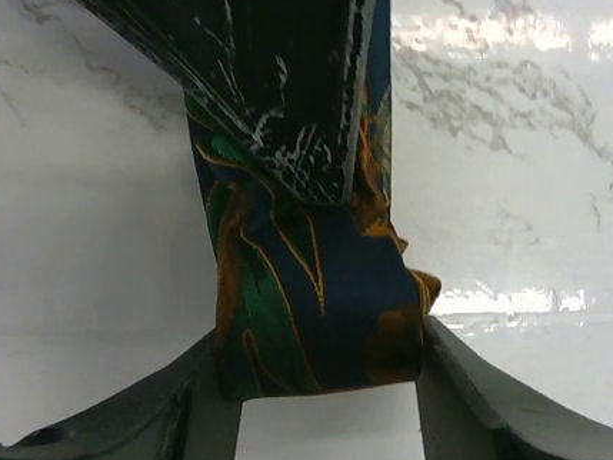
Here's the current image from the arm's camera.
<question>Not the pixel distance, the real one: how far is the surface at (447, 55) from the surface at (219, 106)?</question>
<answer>6.5 cm</answer>
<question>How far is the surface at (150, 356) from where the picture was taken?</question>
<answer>15.6 cm</answer>
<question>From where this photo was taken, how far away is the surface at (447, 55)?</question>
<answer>14.4 cm</answer>
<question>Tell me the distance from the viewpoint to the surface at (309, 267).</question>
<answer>12.4 cm</answer>
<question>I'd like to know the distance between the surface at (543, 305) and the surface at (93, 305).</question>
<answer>12.5 cm</answer>
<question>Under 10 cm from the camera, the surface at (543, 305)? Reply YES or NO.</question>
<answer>NO</answer>
